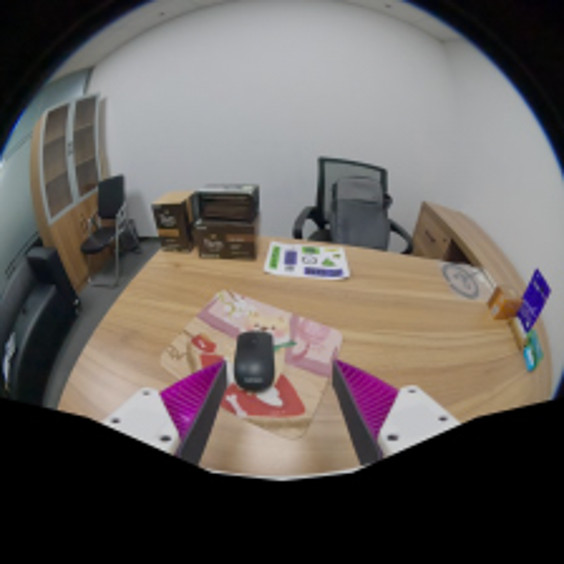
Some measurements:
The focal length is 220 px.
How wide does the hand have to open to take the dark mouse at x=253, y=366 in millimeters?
54
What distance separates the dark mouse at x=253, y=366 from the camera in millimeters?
287
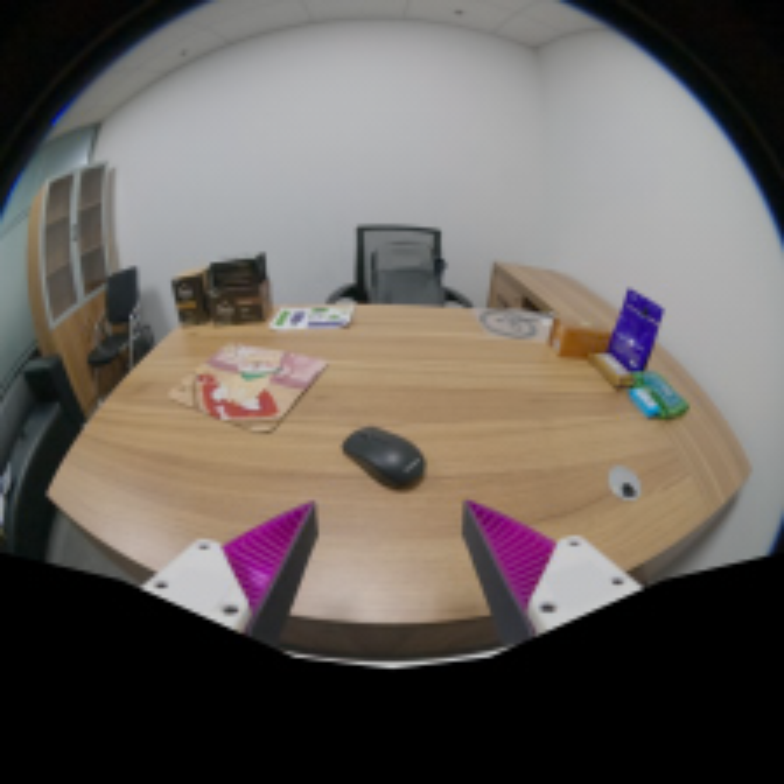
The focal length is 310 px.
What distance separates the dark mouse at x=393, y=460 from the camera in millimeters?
342
